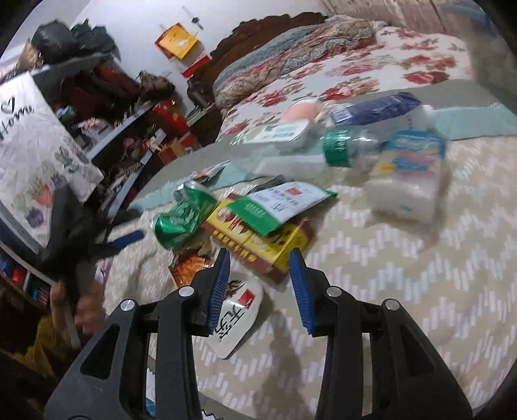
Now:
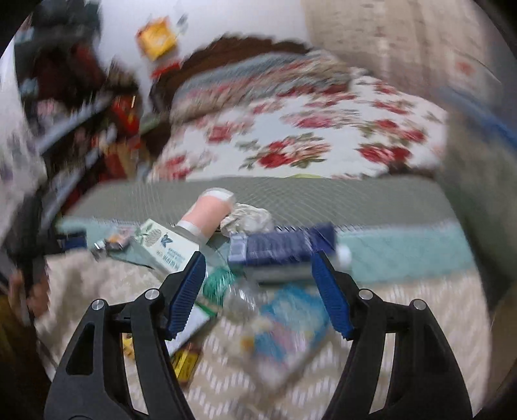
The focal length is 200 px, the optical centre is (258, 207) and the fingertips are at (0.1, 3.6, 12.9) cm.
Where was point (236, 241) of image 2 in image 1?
[338, 112]
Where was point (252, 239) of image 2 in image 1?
[352, 108]
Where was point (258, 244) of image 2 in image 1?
[358, 109]
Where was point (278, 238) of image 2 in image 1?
[373, 103]
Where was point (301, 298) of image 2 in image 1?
[413, 134]
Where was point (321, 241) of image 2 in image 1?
[407, 99]
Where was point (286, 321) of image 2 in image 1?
[413, 147]
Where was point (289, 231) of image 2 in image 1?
[379, 98]
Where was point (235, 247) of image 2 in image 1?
[339, 115]
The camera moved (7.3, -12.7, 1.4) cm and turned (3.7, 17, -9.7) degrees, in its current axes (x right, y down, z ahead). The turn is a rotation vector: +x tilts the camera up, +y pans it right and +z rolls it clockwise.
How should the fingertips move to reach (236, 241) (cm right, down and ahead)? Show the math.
In image 1: (338, 112)
Lens distortion: too large to triangulate
Depth ~ 22.4 cm
Right of the camera = (x - centre x) * depth / focal length = (236 - 258) * 22.4 / 200 = -2.5 cm
Down from the camera = (y - centre y) * depth / focal length = (241 - 207) * 22.4 / 200 = 3.8 cm
From the fingertips = (right, down, depth) - fingertips = (-2.5, 3.8, 22.4) - (0.1, 3.6, 12.9) = (-2.6, 0.2, 9.5) cm
Between the fingers? no
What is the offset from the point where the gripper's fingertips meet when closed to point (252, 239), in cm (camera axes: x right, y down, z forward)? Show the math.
In image 1: (352, 108)
Lens distortion: too large to triangulate
Depth ~ 22.2 cm
Right of the camera = (x - centre x) * depth / focal length = (252 - 258) * 22.2 / 200 = -0.7 cm
Down from the camera = (y - centre y) * depth / focal length = (239 - 207) * 22.2 / 200 = 3.6 cm
From the fingertips = (right, down, depth) - fingertips = (-0.7, 3.6, 22.2) - (0.1, 3.6, 12.9) = (-0.8, 0.0, 9.3) cm
Between the fingers? no
